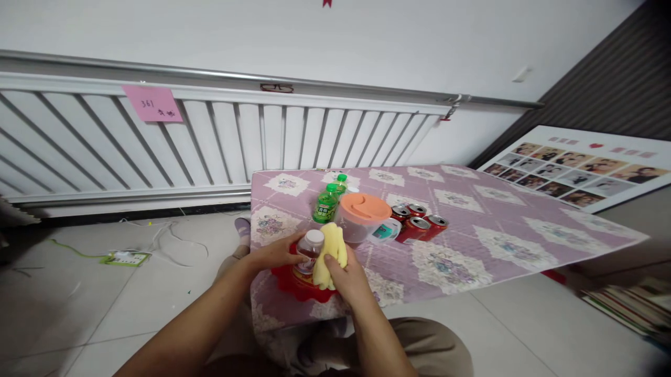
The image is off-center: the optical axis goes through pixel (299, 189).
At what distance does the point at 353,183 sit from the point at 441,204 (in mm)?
406

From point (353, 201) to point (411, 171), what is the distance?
0.903 metres

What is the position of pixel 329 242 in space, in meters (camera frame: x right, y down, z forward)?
(0.060, 0.141, 0.331)

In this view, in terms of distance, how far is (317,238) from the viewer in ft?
1.105

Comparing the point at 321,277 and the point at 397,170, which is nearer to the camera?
the point at 321,277

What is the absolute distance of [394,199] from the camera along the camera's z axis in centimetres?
75.4

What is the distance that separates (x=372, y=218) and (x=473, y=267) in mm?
417

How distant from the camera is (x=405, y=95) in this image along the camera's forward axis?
84.1 centimetres

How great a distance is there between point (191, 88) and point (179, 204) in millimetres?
845

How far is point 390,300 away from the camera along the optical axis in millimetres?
384

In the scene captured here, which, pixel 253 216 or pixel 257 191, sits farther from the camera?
pixel 257 191

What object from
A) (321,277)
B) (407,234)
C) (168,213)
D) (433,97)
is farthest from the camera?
(168,213)

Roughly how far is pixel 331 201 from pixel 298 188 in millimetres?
254

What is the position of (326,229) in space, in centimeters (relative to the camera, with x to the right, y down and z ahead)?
(5.8, 11.4, 35.0)

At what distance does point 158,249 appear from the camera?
95.0cm

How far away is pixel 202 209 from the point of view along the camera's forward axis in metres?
1.175

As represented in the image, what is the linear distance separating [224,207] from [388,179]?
110.1 cm

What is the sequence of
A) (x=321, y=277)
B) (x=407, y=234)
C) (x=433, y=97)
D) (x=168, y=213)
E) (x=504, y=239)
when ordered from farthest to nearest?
(x=168, y=213) → (x=433, y=97) → (x=504, y=239) → (x=407, y=234) → (x=321, y=277)

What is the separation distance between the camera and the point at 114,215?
1086 mm

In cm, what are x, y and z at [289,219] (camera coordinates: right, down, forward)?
(-3.6, 14.5, 59.1)

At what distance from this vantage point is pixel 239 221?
0.980 m

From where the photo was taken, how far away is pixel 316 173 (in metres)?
0.947
